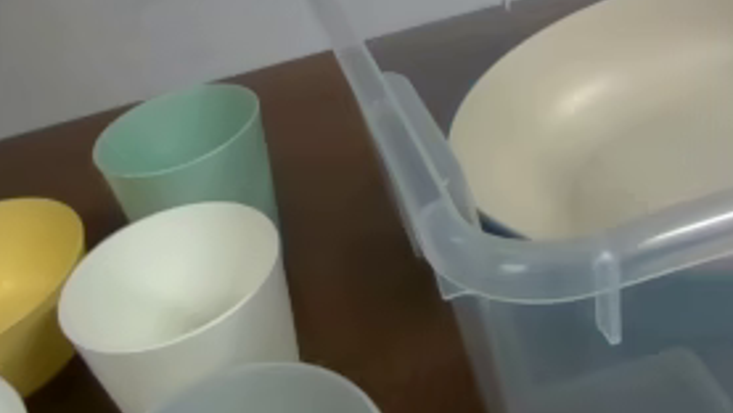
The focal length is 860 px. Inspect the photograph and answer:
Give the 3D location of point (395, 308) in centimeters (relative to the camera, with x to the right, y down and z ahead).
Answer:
(1.2, 4.4, 37.8)

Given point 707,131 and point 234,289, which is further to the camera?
point 707,131

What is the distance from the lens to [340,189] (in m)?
0.465

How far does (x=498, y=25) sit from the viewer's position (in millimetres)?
427

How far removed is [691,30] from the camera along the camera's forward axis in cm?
41.0

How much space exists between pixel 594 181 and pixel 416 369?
0.384 feet

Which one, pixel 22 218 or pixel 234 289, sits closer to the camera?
pixel 234 289

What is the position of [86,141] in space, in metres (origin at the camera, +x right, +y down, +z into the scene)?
(-0.193, -0.045, 0.579)

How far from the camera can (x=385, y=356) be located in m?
0.355

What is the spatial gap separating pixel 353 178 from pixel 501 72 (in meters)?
0.110

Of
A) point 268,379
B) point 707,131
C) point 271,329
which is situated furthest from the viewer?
point 707,131

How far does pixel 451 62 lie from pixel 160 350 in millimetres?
237

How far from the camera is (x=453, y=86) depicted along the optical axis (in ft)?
1.443

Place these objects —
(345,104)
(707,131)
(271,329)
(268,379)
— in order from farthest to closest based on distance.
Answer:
(345,104) > (707,131) > (271,329) > (268,379)

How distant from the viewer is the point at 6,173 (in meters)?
0.566

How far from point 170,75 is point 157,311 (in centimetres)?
32.5

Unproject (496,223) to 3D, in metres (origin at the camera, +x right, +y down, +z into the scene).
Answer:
(0.046, 0.006, 0.315)

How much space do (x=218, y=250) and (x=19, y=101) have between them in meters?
0.356

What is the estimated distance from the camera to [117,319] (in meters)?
0.304

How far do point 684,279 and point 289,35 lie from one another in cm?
46.0

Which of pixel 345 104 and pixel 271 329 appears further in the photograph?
pixel 345 104

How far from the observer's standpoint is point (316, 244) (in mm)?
428

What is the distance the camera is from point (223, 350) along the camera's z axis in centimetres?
26.2
